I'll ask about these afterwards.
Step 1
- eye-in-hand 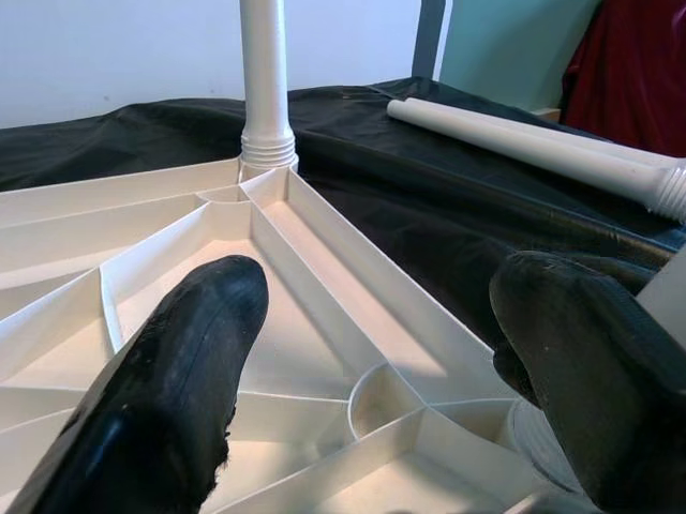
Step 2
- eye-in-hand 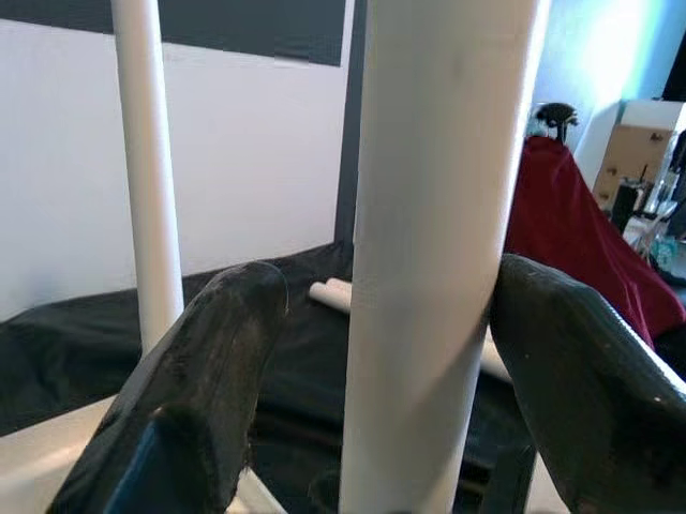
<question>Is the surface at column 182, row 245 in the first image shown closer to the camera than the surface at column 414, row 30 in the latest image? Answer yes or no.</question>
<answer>no</answer>
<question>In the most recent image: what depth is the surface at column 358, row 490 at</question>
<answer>approximately 4.0 inches</answer>
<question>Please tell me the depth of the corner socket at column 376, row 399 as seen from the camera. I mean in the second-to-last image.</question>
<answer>approximately 7.9 inches</answer>
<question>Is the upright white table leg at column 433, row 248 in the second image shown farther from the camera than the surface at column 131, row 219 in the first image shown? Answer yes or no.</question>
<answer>no</answer>
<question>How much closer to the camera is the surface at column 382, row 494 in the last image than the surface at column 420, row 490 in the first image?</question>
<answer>2.8 inches</answer>
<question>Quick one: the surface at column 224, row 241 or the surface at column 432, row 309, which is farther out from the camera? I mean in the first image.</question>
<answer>the surface at column 224, row 241</answer>
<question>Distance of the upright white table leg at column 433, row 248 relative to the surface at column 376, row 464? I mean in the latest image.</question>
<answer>approximately 2.0 inches</answer>
